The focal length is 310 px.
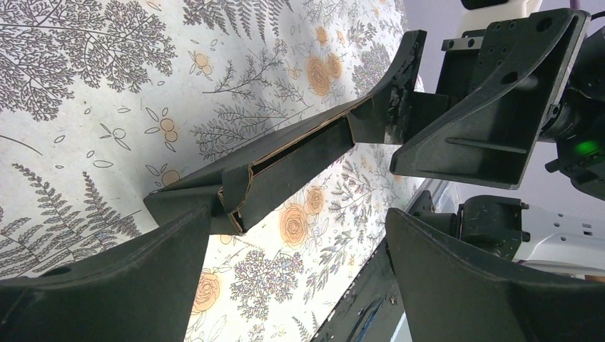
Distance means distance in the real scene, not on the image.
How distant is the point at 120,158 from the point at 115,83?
46 millimetres

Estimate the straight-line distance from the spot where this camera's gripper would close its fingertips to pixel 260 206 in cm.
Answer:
2.3

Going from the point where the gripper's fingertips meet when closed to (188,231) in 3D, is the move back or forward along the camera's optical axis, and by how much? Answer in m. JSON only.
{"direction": "back", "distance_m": 0.029}

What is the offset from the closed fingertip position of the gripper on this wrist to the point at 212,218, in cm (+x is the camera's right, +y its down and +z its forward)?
(-4.4, 0.3, 0.3)

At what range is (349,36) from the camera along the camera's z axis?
417 millimetres

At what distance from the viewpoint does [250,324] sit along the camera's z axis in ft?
0.797

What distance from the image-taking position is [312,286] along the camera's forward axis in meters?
0.305

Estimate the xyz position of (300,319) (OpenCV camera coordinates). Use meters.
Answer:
(-0.004, 0.137, 0.287)

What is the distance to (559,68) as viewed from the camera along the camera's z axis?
0.164 m

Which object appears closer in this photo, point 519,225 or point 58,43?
point 58,43

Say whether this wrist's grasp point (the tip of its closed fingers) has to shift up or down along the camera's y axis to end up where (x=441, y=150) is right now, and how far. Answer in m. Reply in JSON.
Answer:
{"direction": "up", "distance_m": 0.032}

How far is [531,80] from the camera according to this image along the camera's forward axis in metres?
0.171

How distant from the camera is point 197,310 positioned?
0.210m

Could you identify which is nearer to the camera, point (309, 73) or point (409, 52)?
point (409, 52)

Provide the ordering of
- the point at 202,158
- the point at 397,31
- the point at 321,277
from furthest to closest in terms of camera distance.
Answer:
1. the point at 397,31
2. the point at 321,277
3. the point at 202,158

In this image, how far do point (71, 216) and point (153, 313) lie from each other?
0.106m

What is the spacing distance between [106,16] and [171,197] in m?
0.119

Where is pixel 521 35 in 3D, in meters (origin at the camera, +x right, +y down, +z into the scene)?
(0.124, -0.079, 0.173)

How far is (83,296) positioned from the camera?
0.062m

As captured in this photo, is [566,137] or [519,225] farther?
[519,225]

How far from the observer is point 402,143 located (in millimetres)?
282

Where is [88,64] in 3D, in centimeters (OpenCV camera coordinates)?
(-12.4, -6.3, 17.5)

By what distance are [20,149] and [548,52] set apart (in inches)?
10.77

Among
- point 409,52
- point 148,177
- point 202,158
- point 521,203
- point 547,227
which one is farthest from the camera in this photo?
point 521,203

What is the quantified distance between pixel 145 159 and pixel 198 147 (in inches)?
1.54

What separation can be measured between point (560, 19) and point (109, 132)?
25.6 centimetres

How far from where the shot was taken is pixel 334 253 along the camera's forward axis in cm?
33.9
